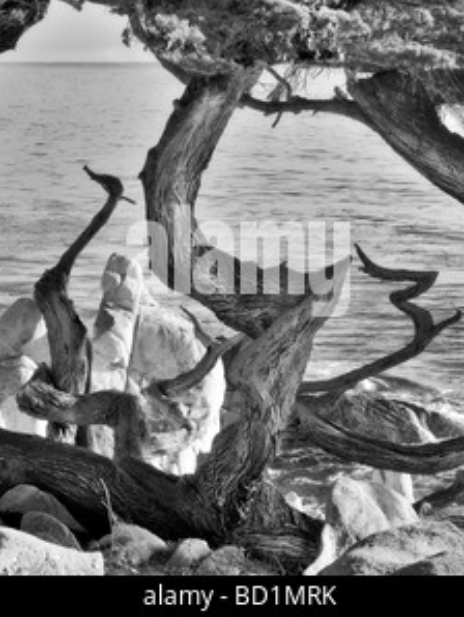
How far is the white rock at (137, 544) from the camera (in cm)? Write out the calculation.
Opposite edges: (105, 536), (165, 553)
Physical size ≈ 34.1 cm
Size in pixels = √((165 − 105)² + (553 − 536)²) = 62 px
Focal length ≈ 1710 px
Depth = focal length × physical size / size in pixels = 1710 × 34.1 / 62 = 940.5 cm
